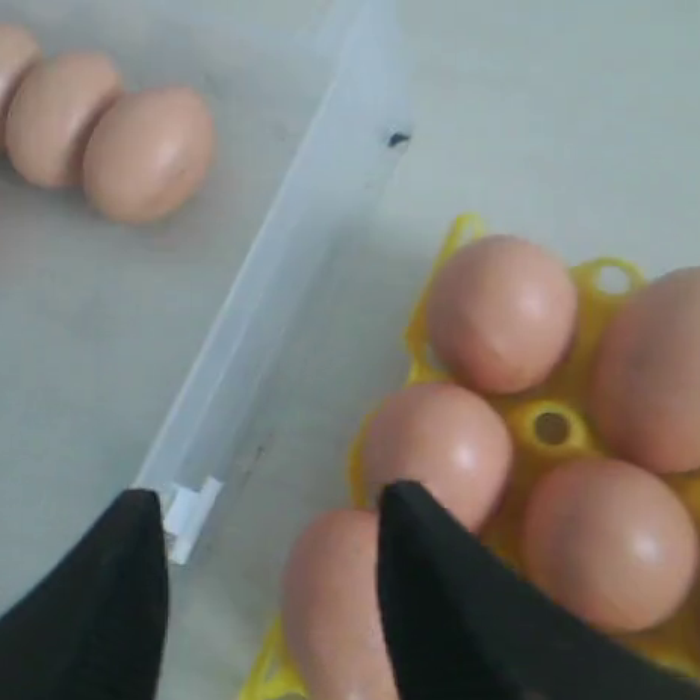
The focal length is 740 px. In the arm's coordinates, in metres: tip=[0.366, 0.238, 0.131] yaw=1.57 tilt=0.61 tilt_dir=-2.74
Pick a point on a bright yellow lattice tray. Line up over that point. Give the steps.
Bright yellow lattice tray: pixel (546, 422)
Spot straight below the gripper: (341, 520)
Gap right in the picture: about 0.055 m
Gap up in the picture: about 0.028 m
Picture right, in the arm's axes = (cos(yaw), sin(yaw)) = (cos(1.57), sin(1.57)) = (0.001, 1.000)
Picture up, in the arm's axes = (-sin(yaw), cos(yaw)) = (-1.000, 0.001)
Move = gap right * picture right + gap up * picture up = 0.055 * (0.001, 1.000) + 0.028 * (-1.000, 0.001) = (-0.028, 0.055) m
Goal = tip + move = (0.366, 0.238) + (-0.028, 0.055) = (0.338, 0.293) m
Length of the move = sqrt((-0.028)^2 + 0.055^2) = 0.062 m
Already lined up (within 0.02 m)? 0.062 >= 0.02, so no
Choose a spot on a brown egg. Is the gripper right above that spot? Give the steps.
Brown egg: pixel (502, 301)
Spot straight below the gripper: (341, 520)
Gap right in the picture: about 0.044 m
Gap up in the picture: about 0.059 m
Picture right, in the arm's axes = (cos(yaw), sin(yaw)) = (cos(1.57), sin(1.57)) = (0.001, 1.000)
Picture up, in the arm's axes = (-sin(yaw), cos(yaw)) = (-1.000, 0.001)
Move = gap right * picture right + gap up * picture up = 0.044 * (0.001, 1.000) + 0.059 * (-1.000, 0.001) = (-0.059, 0.044) m
Goal = tip + move = (0.366, 0.238) + (-0.059, 0.044) = (0.307, 0.282) m
Length of the move = sqrt((-0.059)^2 + 0.044^2) = 0.074 m
Lined up (within 0.02 m)? 0.074 >= 0.02, so no
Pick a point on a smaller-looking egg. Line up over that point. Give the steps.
Smaller-looking egg: pixel (611, 545)
Spot straight below the gripper: (341, 520)
Gap right in the picture: about 0.064 m
Gap up in the picture: about -0.003 m
Picture right, in the arm's axes = (cos(yaw), sin(yaw)) = (cos(1.57), sin(1.57)) = (0.001, 1.000)
Picture up, in the arm's axes = (-sin(yaw), cos(yaw)) = (-1.000, 0.001)
Move = gap right * picture right + gap up * picture up = 0.064 * (0.001, 1.000) + (-0.003) * (-1.000, 0.001) = (0.003, 0.064) m
Goal = tip + move = (0.366, 0.238) + (0.003, 0.064) = (0.369, 0.302) m
Length of the move = sqrt(0.003^2 + 0.064^2) = 0.064 m
Already lined up (within 0.02 m)? 0.064 >= 0.02, so no
